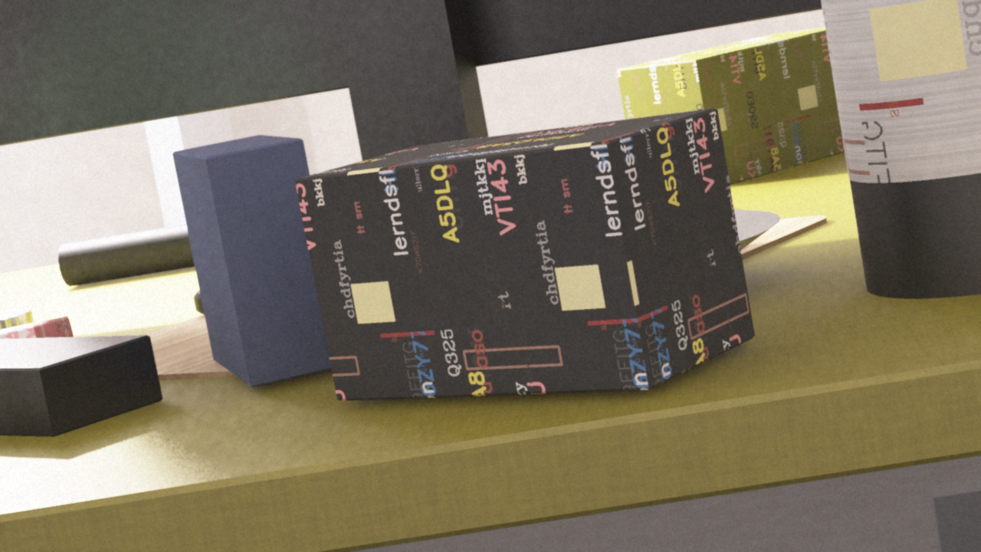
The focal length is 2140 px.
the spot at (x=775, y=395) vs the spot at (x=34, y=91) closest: The spot at (x=775, y=395)
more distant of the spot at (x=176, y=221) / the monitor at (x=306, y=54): The spot at (x=176, y=221)
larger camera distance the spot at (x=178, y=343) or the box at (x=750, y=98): The box at (x=750, y=98)
